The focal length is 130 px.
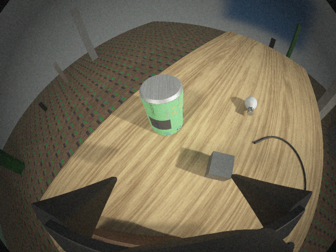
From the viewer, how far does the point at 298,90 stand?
0.32 meters

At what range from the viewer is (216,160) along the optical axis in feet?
0.64

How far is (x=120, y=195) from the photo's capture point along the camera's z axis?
0.694ft

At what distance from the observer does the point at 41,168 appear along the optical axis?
1102 millimetres

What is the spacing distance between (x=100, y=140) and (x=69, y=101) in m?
2.23

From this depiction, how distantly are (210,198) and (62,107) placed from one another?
2543 mm

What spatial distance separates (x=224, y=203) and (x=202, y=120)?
0.19m

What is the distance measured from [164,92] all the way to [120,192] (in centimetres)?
20.7

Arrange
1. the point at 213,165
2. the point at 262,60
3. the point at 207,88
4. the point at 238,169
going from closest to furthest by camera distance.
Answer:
the point at 213,165 < the point at 238,169 < the point at 207,88 < the point at 262,60

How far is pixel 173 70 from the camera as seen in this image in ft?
1.31

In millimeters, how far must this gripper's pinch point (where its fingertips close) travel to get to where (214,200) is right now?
148

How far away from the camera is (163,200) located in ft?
0.67

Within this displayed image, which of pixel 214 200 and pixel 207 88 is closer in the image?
pixel 214 200

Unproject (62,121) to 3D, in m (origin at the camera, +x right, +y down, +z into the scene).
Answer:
(-1.687, -0.071, 1.509)

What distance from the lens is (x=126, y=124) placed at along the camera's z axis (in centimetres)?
30.0

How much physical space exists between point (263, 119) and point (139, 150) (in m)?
0.33

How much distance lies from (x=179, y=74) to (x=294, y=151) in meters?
0.42

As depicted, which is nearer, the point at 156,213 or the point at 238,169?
the point at 156,213

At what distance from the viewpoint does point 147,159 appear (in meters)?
0.25

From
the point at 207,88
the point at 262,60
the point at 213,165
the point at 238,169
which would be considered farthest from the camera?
the point at 262,60

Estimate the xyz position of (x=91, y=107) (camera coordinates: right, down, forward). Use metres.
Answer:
(-1.109, -0.269, 1.568)

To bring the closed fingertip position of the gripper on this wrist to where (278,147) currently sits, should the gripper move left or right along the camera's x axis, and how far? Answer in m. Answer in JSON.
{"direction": "right", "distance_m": 0.266}

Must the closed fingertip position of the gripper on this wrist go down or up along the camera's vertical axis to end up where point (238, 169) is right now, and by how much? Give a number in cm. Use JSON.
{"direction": "down", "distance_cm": 4.0}

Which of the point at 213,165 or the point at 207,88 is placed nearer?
the point at 213,165

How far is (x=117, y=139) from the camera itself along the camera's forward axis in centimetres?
28.0

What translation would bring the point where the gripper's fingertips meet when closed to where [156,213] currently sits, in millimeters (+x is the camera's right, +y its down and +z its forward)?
(-28, 111, 86)

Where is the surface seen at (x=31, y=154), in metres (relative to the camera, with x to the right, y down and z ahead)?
(-2.434, 0.509, 1.233)
